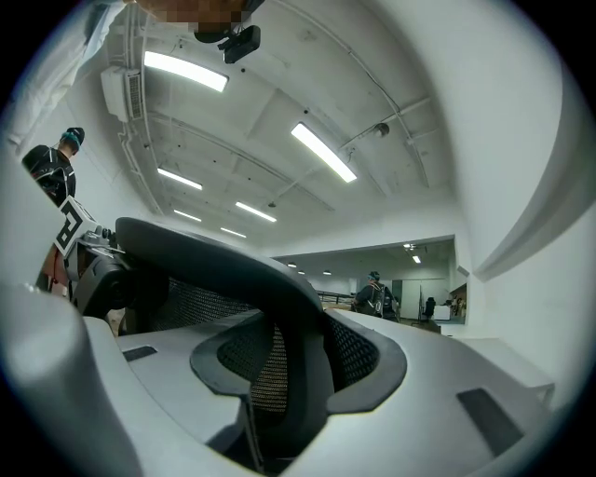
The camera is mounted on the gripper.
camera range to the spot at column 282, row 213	506 centimeters
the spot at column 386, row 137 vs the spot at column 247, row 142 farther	the spot at column 247, row 142
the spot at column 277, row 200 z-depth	424 centimeters
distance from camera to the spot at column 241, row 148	244 centimeters
